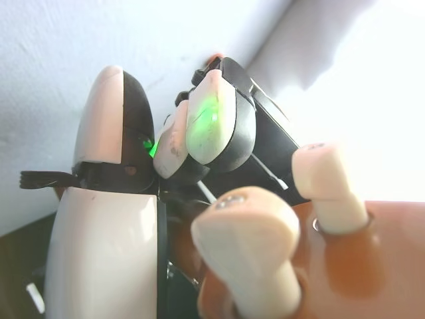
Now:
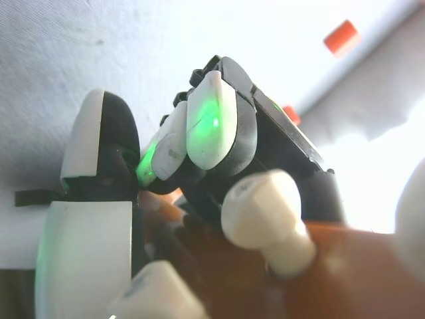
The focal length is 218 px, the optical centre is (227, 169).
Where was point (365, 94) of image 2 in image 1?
[297, 38]
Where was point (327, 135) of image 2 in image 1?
[267, 87]
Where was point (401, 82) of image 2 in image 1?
[326, 21]
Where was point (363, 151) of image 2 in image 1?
[301, 102]
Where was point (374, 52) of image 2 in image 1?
out of view
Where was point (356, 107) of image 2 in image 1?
[290, 54]
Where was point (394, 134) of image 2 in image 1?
[325, 80]
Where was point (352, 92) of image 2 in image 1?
[285, 37]
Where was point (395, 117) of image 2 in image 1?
[324, 61]
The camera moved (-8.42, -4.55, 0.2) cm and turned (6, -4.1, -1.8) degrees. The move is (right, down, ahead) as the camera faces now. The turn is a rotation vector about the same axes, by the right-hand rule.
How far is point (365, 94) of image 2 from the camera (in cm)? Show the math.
In image 1: (297, 38)
Lens distortion: small
Without the rotation = (297, 38) rotated by (-6, 4.1, 1.8) degrees = (314, 67)
Disparity in x = 314 - 365 = -51 px
Pixels from centre = 314 - 227 = 87 px
Depth = (focal length * move right - pixels from centre * move ahead) / disparity = (218 * (-8.42) - 87 * 0.2) / (-51) = (-1835.56 - 17.4) / (-51) = -1852.96 / (-51) = 36.3 cm
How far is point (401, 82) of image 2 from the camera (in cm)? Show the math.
In image 1: (326, 21)
Lens distortion: small
Without the rotation = (326, 21) rotated by (-6, 4.1, 1.8) degrees = (343, 51)
Disparity in x = 343 - 401 = -58 px
Pixels from centre = 343 - 227 = 116 px
Depth = (focal length * move right - pixels from centre * move ahead) / disparity = (218 * (-8.42) - 116 * 0.2) / (-58) = (-1835.56 - 23.2) / (-58) = -1858.76 / (-58) = 32.0 cm
